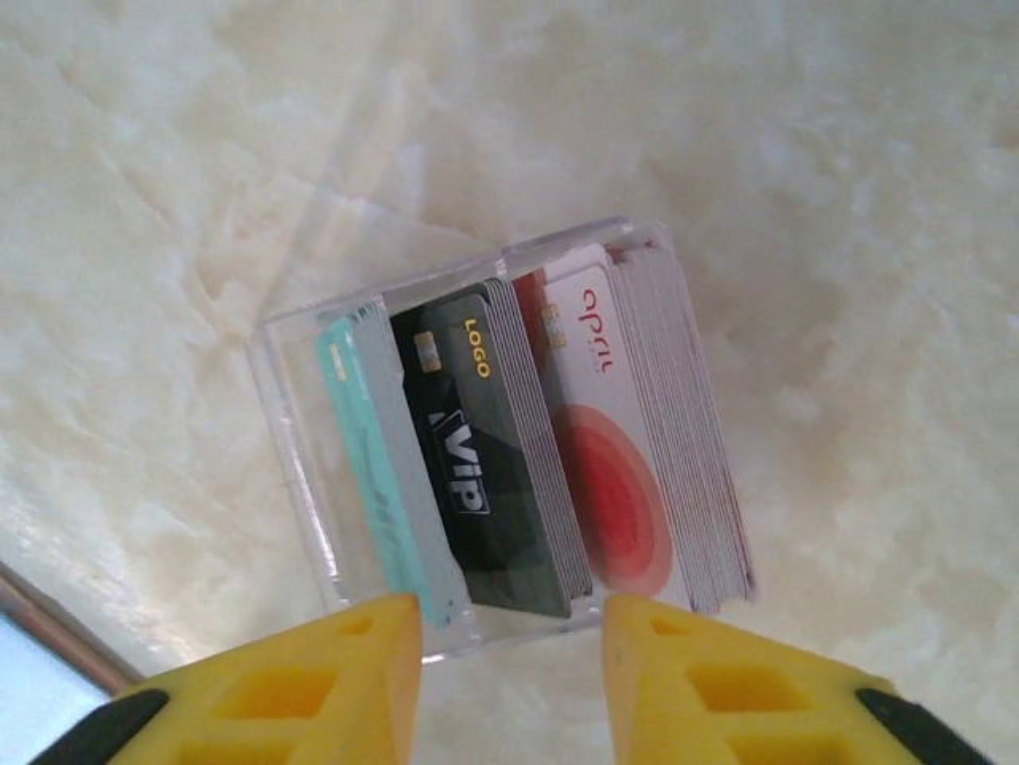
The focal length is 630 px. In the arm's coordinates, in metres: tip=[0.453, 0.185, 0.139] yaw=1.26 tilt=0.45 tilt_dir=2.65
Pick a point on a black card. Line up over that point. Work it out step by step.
Black card: pixel (478, 478)
Going straight down, the gripper lands at: (485, 517)
Offset right in the image ≈ -0.002 m
Offset up in the image ≈ 0.011 m
Image right, in the arm's axes = (cos(yaw), sin(yaw)) = (cos(1.26), sin(1.26)) = (0.306, 0.952)
Image up, in the arm's axes = (-sin(yaw), cos(yaw)) = (-0.952, 0.306)
Move = offset right · image right + offset up · image up = -0.002 · (0.306, 0.952) + 0.011 · (-0.952, 0.306) = (-0.011, 0.001) m
Target = tip + move = (0.453, 0.185) + (-0.011, 0.001) = (0.442, 0.186) m
Length of the move = √((-0.011)² + 0.001²) = 0.011 m
Lined up before moving (within 0.02 m)? 0.011 < 0.02, so yes
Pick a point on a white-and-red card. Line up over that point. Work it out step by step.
White-and-red card: pixel (613, 462)
Going straight down, the gripper lands at: (485, 517)
Offset right in the image ≈ 0.030 m
Offset up in the image ≈ 0.017 m
Image right, in the arm's axes = (cos(yaw), sin(yaw)) = (cos(1.26), sin(1.26)) = (0.306, 0.952)
Image up, in the arm's axes = (-sin(yaw), cos(yaw)) = (-0.952, 0.306)
Move = offset right · image right + offset up · image up = 0.030 · (0.306, 0.952) + 0.017 · (-0.952, 0.306) = (-0.007, 0.034) m
Target = tip + move = (0.453, 0.185) + (-0.007, 0.034) = (0.446, 0.219) m
Length of the move = √((-0.007)² + 0.034²) = 0.035 m
Lined up before moving (within 0.02 m)? 0.035 ≥ 0.02, so no
